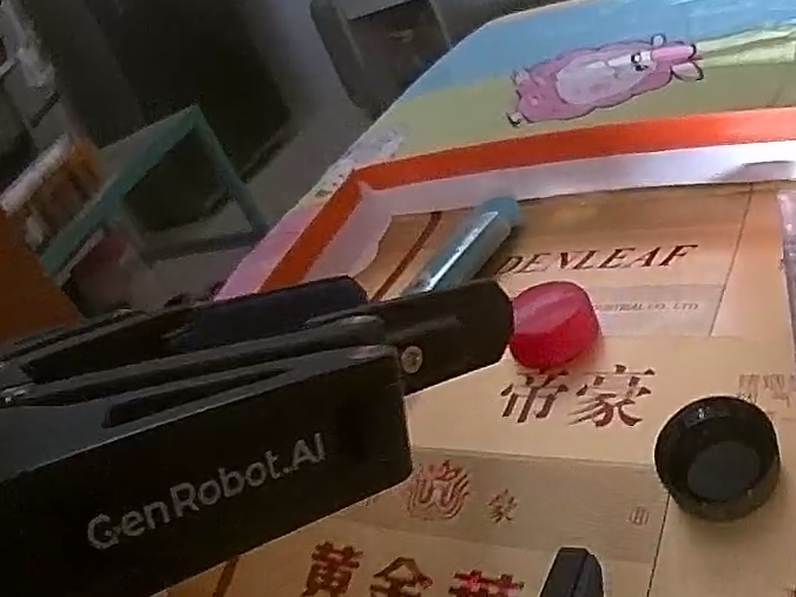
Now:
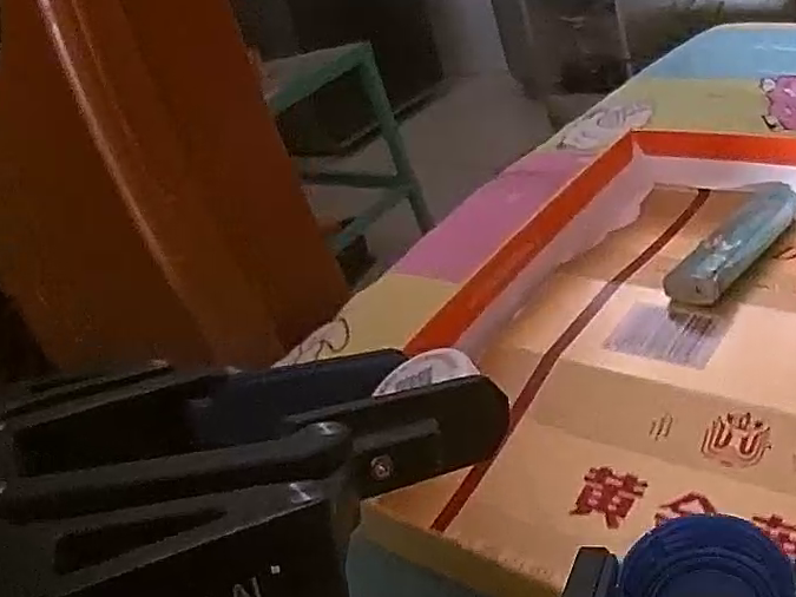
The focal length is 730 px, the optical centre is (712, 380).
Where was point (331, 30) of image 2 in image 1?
[172, 96]
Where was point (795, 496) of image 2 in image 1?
[493, 544]
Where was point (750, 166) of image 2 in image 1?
[477, 177]
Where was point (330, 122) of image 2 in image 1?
[196, 182]
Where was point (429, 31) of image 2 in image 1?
[268, 75]
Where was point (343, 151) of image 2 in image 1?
[207, 213]
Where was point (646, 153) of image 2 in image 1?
[374, 189]
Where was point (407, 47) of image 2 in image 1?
[254, 94]
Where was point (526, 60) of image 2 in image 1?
[363, 84]
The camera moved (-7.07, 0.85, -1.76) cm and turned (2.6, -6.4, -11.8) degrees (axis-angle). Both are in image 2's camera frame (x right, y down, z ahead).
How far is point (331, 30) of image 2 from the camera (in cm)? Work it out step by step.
In image 1: (172, 96)
Lens distortion: too large to triangulate
Estimated depth ≈ 212.1 cm
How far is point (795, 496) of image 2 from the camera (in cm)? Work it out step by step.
In image 1: (493, 544)
Lens distortion: too large to triangulate
Estimated depth ≈ 20.9 cm
